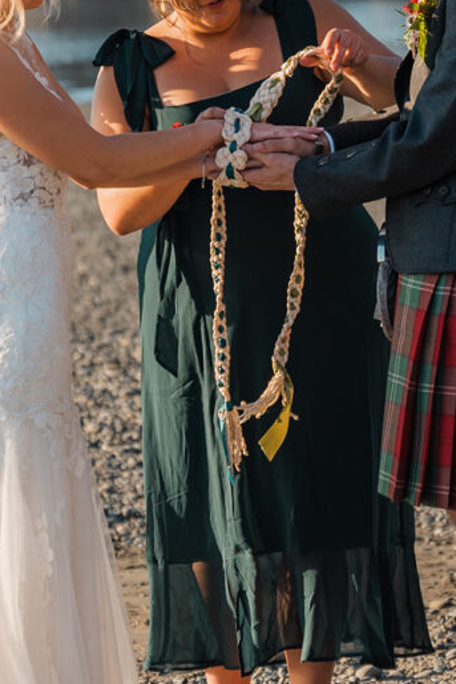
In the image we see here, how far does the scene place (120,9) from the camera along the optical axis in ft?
183

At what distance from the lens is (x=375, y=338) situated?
425 centimetres

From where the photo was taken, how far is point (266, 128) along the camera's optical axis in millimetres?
3955

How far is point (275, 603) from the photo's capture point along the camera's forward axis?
4.20 m

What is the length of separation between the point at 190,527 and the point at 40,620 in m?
0.54

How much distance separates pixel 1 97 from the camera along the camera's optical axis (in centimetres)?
375

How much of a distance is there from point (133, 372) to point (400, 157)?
598 centimetres

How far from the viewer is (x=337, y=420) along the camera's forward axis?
4.19 metres

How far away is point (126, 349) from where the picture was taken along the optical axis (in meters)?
9.86

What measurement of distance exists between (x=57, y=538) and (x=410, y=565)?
1.06 meters

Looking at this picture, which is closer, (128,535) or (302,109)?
(302,109)

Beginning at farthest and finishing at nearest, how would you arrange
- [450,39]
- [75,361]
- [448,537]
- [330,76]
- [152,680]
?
[75,361]
[448,537]
[152,680]
[330,76]
[450,39]

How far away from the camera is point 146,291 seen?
434 centimetres

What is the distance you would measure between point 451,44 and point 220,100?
0.93m

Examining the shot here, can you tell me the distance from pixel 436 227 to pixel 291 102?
804 millimetres

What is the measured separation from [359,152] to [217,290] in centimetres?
66

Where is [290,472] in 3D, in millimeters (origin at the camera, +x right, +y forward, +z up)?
(171, 4162, -356)

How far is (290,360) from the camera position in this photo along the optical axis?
4.18 m

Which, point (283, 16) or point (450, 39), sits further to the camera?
point (283, 16)

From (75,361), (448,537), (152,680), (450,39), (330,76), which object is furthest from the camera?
(75,361)

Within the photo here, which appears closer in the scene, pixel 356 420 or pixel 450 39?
pixel 450 39

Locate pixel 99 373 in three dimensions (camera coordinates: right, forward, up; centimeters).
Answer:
(-79, 928, -20)

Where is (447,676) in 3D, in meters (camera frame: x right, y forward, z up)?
(0.73, 5.07, -1.11)
